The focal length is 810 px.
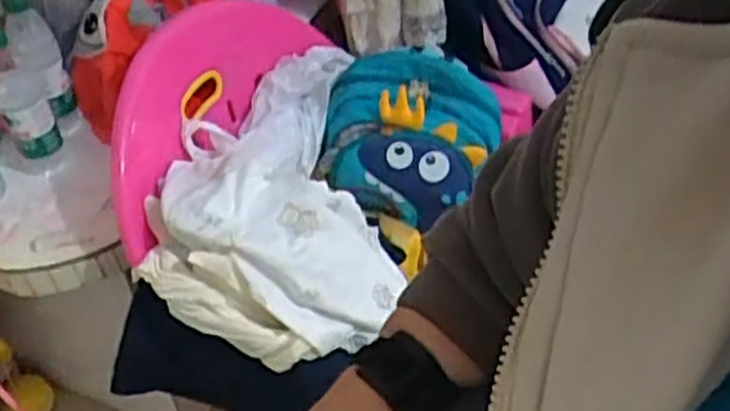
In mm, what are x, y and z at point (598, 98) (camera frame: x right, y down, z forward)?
(71, -32, 248)

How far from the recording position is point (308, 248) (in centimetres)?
93.7

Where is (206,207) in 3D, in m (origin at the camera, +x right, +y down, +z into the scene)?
(-0.182, 0.002, 0.932)

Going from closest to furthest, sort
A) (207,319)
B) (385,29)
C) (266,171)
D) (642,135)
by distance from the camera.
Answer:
(642,135), (207,319), (266,171), (385,29)

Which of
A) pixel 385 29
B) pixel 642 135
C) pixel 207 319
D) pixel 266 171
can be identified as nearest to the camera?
pixel 642 135

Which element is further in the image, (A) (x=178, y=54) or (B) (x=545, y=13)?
(B) (x=545, y=13)

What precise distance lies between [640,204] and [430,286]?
25.2 centimetres

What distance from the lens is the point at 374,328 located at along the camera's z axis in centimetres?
97.7

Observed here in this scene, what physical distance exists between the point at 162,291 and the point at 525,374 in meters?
0.728

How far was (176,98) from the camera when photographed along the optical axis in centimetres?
113.5

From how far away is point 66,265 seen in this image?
1.047m

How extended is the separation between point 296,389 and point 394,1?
24.71 inches

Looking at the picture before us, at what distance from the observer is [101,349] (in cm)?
136.8

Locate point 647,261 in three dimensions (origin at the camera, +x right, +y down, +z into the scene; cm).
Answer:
(8.1, 1.6, 23.4)

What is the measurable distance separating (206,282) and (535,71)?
2.088ft

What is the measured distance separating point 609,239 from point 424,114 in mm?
860

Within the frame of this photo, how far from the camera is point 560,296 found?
0.252 meters

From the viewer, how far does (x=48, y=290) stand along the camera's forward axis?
106.4 cm

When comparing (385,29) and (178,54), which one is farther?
(385,29)

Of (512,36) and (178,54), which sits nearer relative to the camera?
(178,54)

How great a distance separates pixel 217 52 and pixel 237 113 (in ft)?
0.332

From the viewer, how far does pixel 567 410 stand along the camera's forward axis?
0.843 ft

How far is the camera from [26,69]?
1084 millimetres
